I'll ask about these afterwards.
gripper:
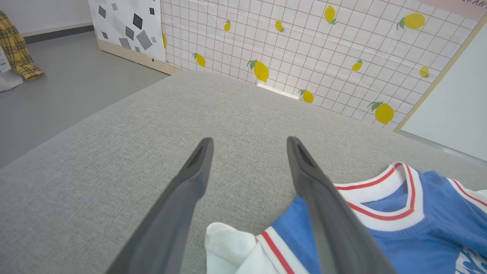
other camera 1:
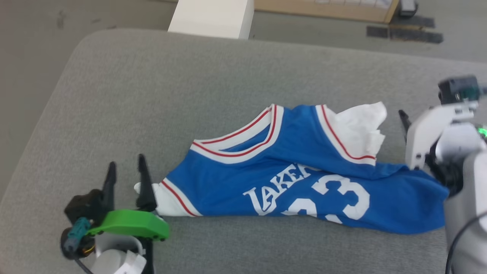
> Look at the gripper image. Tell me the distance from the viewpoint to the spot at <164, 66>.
I'd estimate 111.0 cm.
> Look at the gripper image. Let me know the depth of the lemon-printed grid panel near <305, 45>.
About 78.1 cm from the camera.
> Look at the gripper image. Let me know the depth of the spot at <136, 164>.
Its depth is about 21.1 cm.
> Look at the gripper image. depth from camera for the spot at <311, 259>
Close to 14.5 cm.
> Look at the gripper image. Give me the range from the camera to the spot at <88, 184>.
Roughly 18.6 cm from the viewpoint.
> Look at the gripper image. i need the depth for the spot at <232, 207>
I'd say 18.6 cm.
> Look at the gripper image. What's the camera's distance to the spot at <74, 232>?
That's 15.1 cm.
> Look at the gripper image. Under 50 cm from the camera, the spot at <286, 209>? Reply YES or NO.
YES
